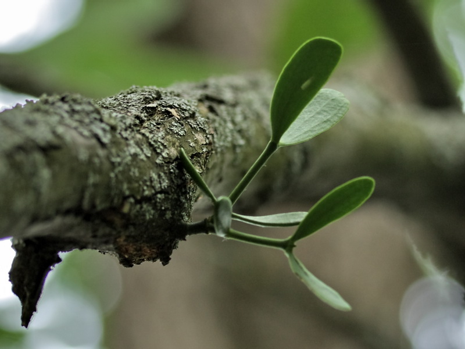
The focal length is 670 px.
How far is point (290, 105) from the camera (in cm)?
26.1
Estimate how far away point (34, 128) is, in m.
0.219
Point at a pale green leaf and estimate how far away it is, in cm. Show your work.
Position in the image: (272, 219)
Edge pixels: (233, 218), (303, 218)
Span in the image = 303 − 233 = 70 px
Real span ≈ 2.8 cm
Distance from the camera = focal length × real span / span in the image = 670 × 2.8 / 70 = 26.8 cm
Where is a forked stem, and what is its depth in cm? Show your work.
Position in the image: (259, 240)
Edge pixels: (226, 234), (292, 246)
Span in the image = √((292 − 226)² + (246 − 234)²) = 67 px
Real span ≈ 2.6 cm
Distance from the camera = focal length × real span / span in the image = 670 × 2.6 / 67 = 26.0 cm
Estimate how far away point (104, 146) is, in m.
0.242
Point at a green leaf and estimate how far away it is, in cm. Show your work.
Position in the image: (301, 81)
Edge pixels: (271, 139), (328, 39)
Span in the image = √((328 − 271)² + (139 − 39)²) = 115 px
Real span ≈ 4.4 cm
Distance from the camera = focal length × real span / span in the image = 670 × 4.4 / 115 = 25.6 cm
